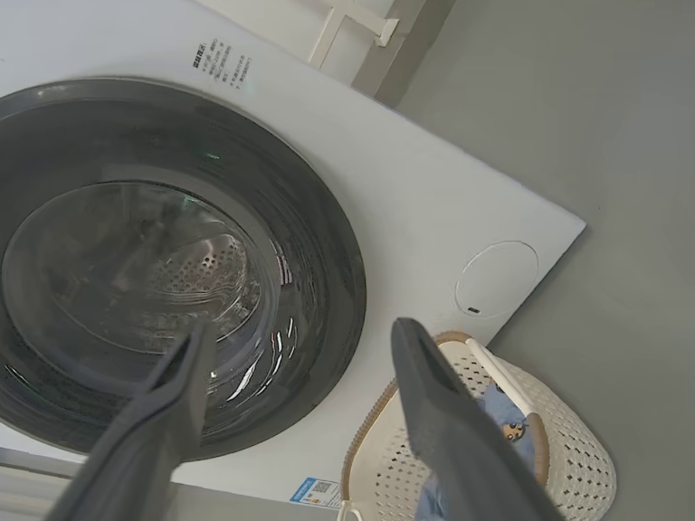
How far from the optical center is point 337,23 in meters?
1.12

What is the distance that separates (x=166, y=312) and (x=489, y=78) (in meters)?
0.72

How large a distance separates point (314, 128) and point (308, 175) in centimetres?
5.5

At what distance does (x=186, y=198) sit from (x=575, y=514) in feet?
1.49

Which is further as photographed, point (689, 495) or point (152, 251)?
point (152, 251)

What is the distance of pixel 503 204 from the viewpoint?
51.6cm

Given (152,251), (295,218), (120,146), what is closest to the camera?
(120,146)

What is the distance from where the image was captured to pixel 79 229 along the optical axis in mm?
438

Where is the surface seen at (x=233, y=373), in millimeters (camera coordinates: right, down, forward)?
(-139, 138, 540)

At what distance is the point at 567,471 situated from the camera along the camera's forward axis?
391mm

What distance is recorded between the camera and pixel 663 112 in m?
0.56

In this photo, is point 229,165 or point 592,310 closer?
point 229,165

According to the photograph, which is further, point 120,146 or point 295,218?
point 295,218

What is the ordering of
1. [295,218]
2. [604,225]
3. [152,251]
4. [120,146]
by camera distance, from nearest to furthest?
[120,146], [295,218], [152,251], [604,225]

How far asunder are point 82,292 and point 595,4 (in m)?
0.82

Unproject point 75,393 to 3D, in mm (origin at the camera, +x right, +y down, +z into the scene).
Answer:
(-324, 160, 500)

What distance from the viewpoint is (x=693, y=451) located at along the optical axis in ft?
1.35

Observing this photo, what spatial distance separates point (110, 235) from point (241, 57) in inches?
9.36

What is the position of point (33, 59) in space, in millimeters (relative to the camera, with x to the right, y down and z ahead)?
(-255, -165, 333)

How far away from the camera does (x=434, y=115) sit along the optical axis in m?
0.99

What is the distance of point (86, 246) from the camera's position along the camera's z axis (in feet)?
1.49

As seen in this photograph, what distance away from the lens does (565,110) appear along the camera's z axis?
0.69 m

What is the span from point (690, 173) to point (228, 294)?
1.683 ft
